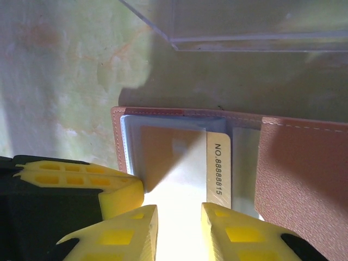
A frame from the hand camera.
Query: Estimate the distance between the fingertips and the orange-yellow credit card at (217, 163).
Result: about 2.8cm
